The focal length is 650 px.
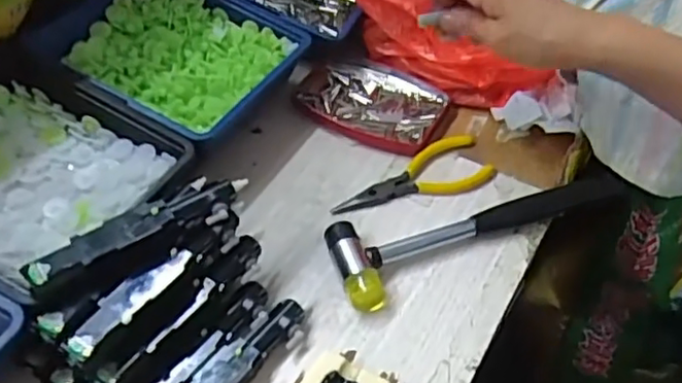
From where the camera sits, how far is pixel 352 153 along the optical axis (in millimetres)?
525

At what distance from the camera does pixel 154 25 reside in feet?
1.787

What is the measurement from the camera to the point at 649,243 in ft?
1.868

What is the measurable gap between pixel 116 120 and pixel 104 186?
4.7 cm

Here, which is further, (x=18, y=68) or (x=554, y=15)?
(x=18, y=68)

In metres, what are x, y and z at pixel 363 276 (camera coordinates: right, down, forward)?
(0.015, 0.055, 0.423)

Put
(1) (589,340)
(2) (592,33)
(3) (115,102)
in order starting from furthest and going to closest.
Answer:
1. (1) (589,340)
2. (3) (115,102)
3. (2) (592,33)

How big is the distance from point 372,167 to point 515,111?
0.401 feet

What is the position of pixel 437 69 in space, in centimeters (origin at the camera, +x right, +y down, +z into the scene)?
(8.1, -10.2, 53.8)

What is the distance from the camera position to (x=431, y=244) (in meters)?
0.455

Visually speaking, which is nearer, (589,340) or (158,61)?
(158,61)

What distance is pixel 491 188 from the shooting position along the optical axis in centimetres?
50.1

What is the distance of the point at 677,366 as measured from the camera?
2.732 feet

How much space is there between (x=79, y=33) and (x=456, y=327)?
0.367 metres

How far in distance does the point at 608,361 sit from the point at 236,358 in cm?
62.9

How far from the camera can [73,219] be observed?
44.1 centimetres

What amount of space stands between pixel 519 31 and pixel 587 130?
134mm

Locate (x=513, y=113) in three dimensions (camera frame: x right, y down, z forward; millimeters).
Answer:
(137, -62, 507)

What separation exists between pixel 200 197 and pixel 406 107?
21.7 cm

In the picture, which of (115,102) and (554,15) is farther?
(115,102)

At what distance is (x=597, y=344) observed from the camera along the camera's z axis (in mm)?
847

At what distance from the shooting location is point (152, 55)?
53.0 cm

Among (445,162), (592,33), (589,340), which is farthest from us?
(589,340)
